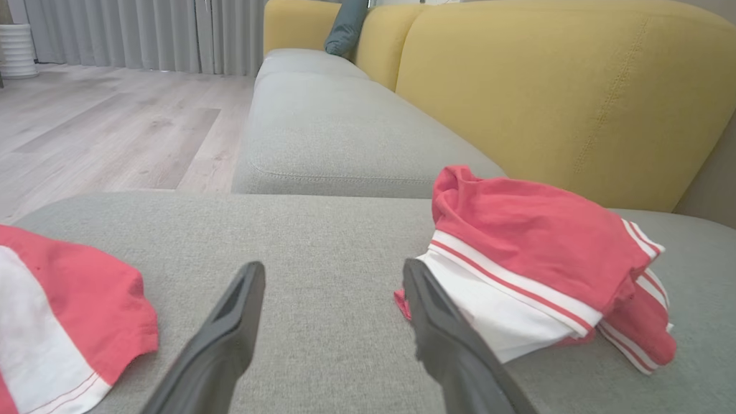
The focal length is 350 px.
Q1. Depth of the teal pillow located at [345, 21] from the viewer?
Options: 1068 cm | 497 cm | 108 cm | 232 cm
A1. 232 cm

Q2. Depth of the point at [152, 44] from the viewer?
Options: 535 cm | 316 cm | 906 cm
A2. 316 cm

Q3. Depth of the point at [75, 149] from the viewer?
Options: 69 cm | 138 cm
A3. 138 cm

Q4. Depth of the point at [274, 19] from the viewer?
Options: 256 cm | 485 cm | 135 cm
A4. 256 cm

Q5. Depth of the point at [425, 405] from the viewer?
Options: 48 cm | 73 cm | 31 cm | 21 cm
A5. 21 cm

